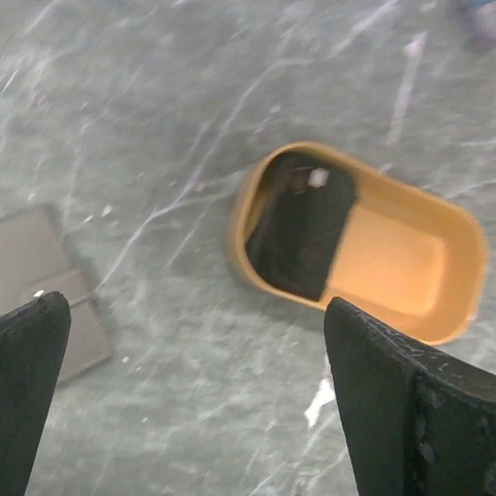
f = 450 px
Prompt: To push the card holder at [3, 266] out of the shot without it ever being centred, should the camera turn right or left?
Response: right

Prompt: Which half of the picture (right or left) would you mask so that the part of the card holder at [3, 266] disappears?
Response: left

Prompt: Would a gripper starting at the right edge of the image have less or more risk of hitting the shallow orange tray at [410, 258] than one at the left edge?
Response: more

